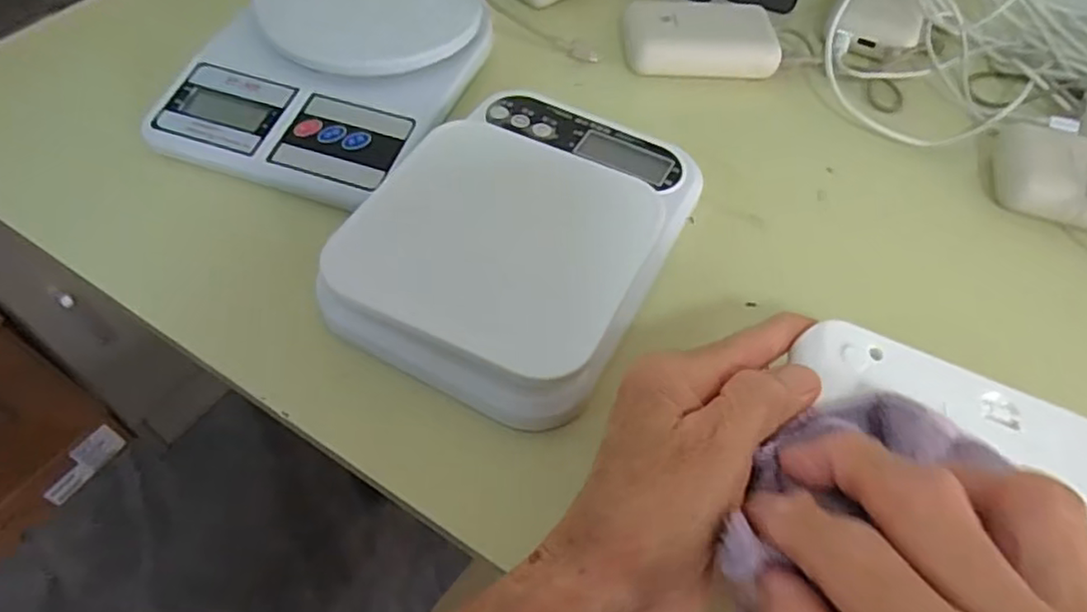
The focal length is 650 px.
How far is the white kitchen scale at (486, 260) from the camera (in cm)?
33.5
